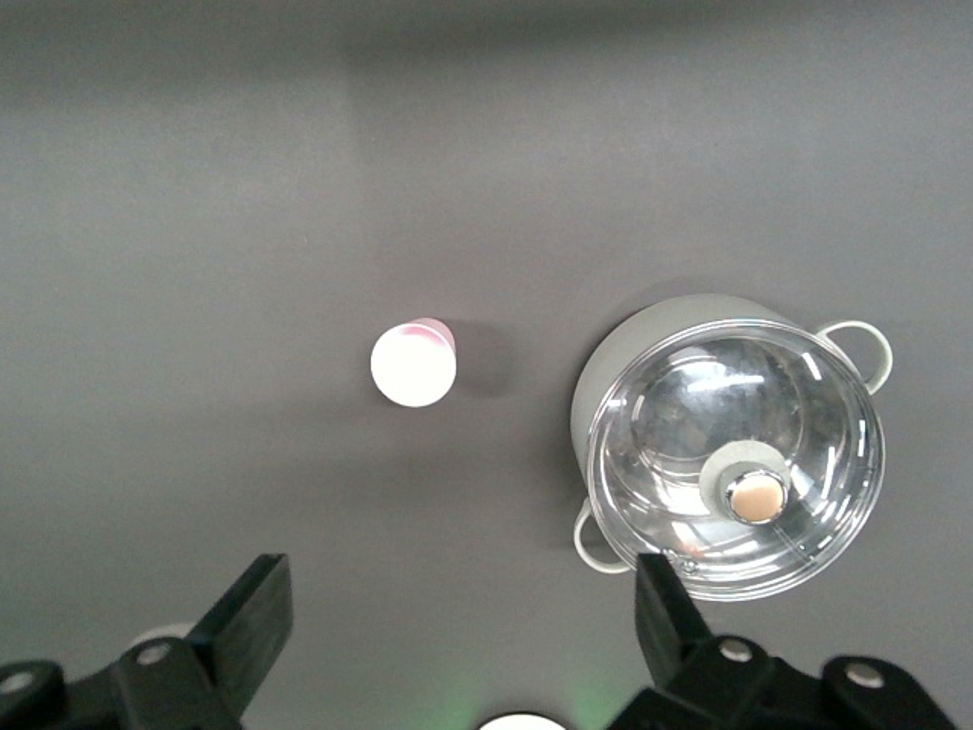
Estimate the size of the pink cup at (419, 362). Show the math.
True size ≈ 7.8 cm
Opposite edges: (370, 362), (456, 362)
Apparent size = 456 - 370 = 86 px
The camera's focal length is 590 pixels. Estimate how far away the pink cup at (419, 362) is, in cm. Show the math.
Distance = focal length · true size / apparent size = 590 · 7.8 / 86 = 53.5 cm
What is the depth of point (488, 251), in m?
0.582
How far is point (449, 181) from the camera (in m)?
0.566
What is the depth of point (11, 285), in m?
0.611
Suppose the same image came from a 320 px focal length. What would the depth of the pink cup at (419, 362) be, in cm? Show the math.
Distance = focal length · true size / apparent size = 320 · 7.8 / 86 = 29.0 cm
